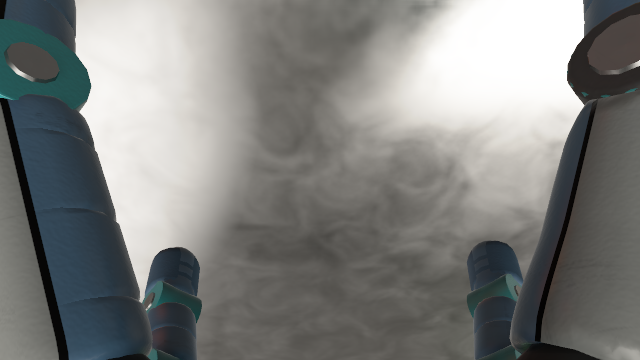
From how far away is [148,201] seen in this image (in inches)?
17.75

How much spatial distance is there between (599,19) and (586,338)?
4.4 cm

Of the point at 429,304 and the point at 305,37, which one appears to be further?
the point at 429,304

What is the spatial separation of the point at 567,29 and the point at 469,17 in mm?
72

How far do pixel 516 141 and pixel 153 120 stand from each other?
30.1cm

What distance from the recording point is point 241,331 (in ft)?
1.99

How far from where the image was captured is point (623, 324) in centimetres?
4.3

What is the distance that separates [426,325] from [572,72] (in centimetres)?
58.1

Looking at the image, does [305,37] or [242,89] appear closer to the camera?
[305,37]

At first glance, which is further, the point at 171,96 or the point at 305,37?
the point at 171,96

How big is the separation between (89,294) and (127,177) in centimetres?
41.1

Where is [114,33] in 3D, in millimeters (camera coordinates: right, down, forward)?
(-145, -103, 339)

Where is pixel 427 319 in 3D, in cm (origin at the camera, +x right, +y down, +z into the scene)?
(13.2, 17.1, 59.1)

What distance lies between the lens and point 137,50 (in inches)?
13.70

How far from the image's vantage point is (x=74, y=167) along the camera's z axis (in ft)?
0.18

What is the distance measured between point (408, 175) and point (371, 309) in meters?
0.21

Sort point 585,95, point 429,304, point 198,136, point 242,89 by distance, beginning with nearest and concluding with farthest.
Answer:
point 585,95, point 242,89, point 198,136, point 429,304

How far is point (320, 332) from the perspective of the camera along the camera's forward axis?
61.0cm

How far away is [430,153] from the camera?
16.32 inches

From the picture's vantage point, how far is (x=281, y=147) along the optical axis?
40.9 centimetres

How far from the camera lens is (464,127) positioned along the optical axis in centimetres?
39.6

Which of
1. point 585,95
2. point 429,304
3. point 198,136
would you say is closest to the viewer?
point 585,95

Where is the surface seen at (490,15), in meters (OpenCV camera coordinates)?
(0.118, -0.113, 0.332)
